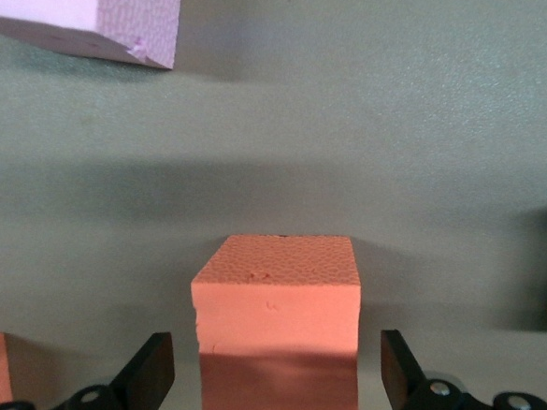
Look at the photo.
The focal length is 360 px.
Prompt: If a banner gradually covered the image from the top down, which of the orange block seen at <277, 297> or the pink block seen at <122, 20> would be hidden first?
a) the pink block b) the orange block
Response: a

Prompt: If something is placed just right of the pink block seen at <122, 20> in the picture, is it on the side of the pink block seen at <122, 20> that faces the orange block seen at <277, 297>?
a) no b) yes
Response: b

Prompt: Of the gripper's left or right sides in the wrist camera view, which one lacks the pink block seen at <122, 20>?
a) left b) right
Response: b

